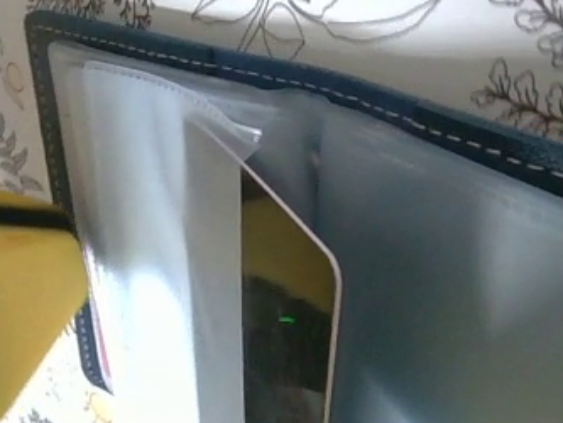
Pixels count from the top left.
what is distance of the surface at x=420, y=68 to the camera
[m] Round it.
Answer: 0.10m
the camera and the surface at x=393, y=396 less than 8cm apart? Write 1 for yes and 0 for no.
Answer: 0
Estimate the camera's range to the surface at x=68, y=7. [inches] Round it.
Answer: 6in
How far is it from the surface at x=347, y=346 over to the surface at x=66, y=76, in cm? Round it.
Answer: 9cm
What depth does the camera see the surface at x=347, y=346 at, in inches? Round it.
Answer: 4in
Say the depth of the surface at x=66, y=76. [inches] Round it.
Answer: 6in
